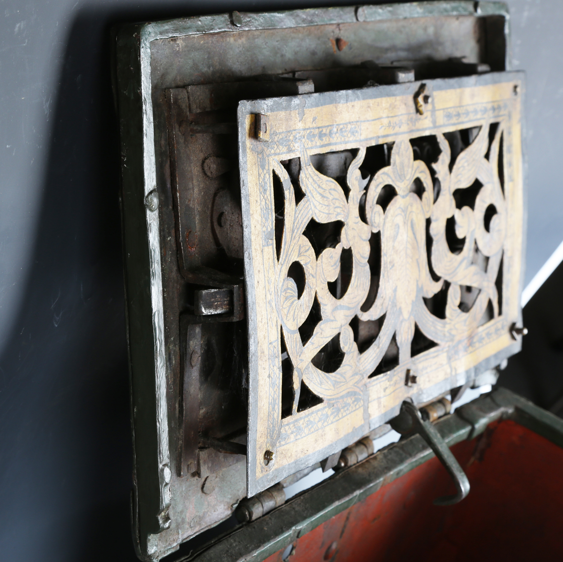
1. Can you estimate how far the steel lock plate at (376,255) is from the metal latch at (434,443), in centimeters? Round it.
Approx. 13cm.
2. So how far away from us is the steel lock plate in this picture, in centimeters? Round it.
Approx. 59cm.
